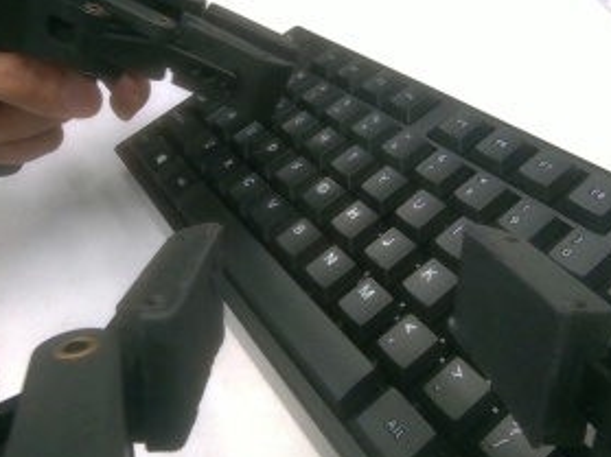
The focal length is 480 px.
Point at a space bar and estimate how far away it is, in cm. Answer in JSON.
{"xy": [338, 370], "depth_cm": 14.0}
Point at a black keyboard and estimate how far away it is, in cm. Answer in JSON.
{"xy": [344, 189], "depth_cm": 18.8}
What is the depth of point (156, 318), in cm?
6.6
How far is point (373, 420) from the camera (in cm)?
12.8
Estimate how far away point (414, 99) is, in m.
0.202
